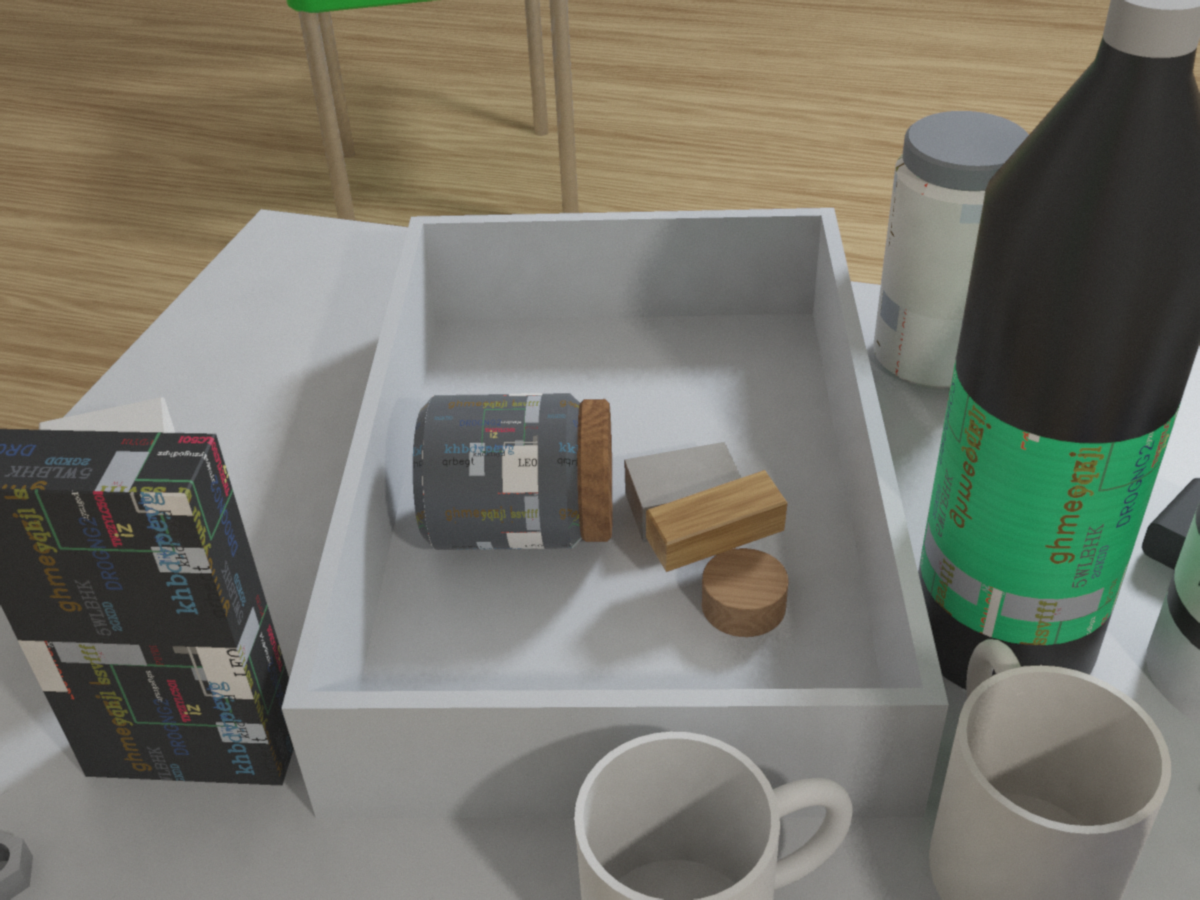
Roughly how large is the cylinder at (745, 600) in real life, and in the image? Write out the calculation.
Actual span ≈ 4.5 cm
Opposite edges: (745, 548), (745, 636)
Apparent span = 636 − 548 = 88 px
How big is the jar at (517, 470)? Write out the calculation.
Actual span ≈ 9.7 cm
Opposite edges: (412, 472), (612, 470)
Apparent span = √((612 − 412)² + (472 − 470)²) = 200 px
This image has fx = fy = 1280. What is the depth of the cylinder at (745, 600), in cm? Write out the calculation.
Distance from the camera = focal length × actual span ÷ apparent span = 1280 × 4.5 ÷ 88 = 65.5 cm
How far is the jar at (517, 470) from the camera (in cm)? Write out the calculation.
Distance from the camera = focal length × actual span ÷ apparent span = 1280 × 9.7 ÷ 200 = 62.1 cm
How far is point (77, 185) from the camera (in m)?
2.439
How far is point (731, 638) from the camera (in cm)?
61.9
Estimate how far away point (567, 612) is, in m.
0.636
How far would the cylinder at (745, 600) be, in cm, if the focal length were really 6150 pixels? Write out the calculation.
Distance from the camera = focal length × actual span ÷ apparent span = 6150 × 4.5 ÷ 88 = 314.5 cm
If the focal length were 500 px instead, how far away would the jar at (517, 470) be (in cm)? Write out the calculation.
Distance from the camera = focal length × actual span ÷ apparent span = 500 × 9.7 ÷ 200 = 24.2 cm
